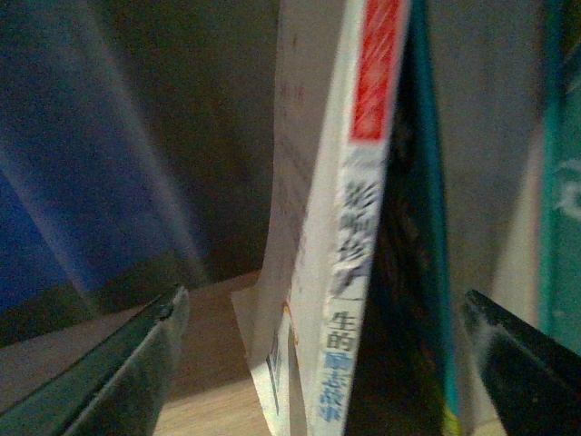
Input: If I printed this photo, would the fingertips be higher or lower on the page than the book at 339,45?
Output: Lower.
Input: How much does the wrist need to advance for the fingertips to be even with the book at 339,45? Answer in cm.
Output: 0.6 centimeters forward.
